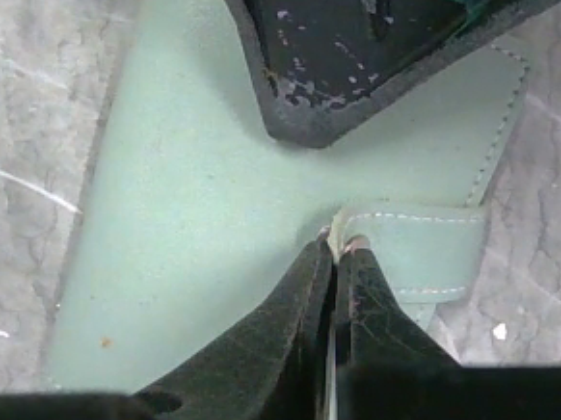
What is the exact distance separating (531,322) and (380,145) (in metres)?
0.06

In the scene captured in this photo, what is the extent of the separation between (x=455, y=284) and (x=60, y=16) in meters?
0.10

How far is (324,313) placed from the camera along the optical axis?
111 millimetres

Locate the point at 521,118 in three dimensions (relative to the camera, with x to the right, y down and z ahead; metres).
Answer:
(0.056, -0.021, 0.170)

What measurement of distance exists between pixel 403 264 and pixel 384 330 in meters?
0.06

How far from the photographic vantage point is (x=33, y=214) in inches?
6.72

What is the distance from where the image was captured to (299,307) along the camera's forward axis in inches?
4.31

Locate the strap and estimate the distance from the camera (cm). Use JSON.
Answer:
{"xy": [413, 249], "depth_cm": 15.9}

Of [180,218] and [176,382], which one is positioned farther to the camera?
[180,218]

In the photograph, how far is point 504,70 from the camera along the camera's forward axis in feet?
0.52

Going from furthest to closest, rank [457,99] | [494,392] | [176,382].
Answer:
[457,99] > [176,382] > [494,392]

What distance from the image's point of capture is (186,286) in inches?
6.32

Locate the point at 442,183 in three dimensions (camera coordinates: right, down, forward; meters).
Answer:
(0.034, -0.006, 0.158)

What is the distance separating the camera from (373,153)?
0.509 feet

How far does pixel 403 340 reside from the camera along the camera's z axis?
0.309ft

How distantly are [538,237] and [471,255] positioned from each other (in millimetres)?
25

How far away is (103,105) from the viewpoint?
6.52 inches

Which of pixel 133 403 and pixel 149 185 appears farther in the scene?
pixel 149 185
